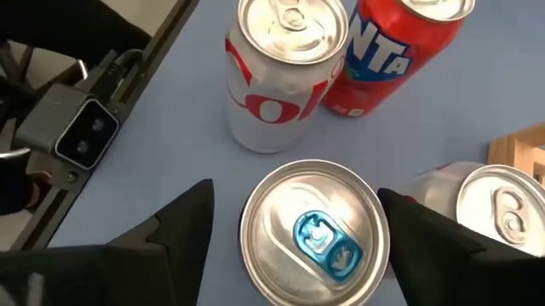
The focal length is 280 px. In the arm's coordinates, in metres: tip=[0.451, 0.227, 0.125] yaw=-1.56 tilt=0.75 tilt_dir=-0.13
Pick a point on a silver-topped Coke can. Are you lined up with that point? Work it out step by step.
Silver-topped Coke can: at (489, 196)
Spot straight below the gripper: (303, 201)
Error right in the image ≈ 0.084 m
Error up in the image ≈ 0.005 m
Image right, in the arm's axes = (cos(yaw), sin(yaw)) = (cos(-1.56), sin(-1.56)) = (0.011, -1.000)
Image up, in the arm's axes = (-sin(yaw), cos(yaw)) = (1.000, 0.011)
Move = error right * image right + error up * image up = 0.084 * (0.011, -1.000) + 0.005 * (1.000, 0.011) = (0.006, -0.084) m
Goal = tip + move = (0.451, 0.227) + (0.006, -0.084) = (0.457, 0.143) m
Distance to move = sqrt(0.006^2 + (-0.084)^2) = 0.084 m
Lined up (within 0.02 m)? 0.084 >= 0.02, so no
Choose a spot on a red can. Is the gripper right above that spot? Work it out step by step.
Red can: at (404, 30)
Spot straight below the gripper: (303, 201)
Error right in the image ≈ 0.060 m
Error up in the image ≈ 0.098 m
Image right, in the arm's axes = (cos(yaw), sin(yaw)) = (cos(-1.56), sin(-1.56)) = (0.011, -1.000)
Image up, in the arm's axes = (-sin(yaw), cos(yaw)) = (1.000, 0.011)
Move = error right * image right + error up * image up = 0.060 * (0.011, -1.000) + 0.098 * (1.000, 0.011) = (0.099, -0.059) m
Goal = tip + move = (0.451, 0.227) + (0.099, -0.059) = (0.550, 0.168) m
Distance to move = sqrt(0.099^2 + (-0.059)^2) = 0.115 m
Lined up (within 0.02 m)? 0.115 >= 0.02, so no
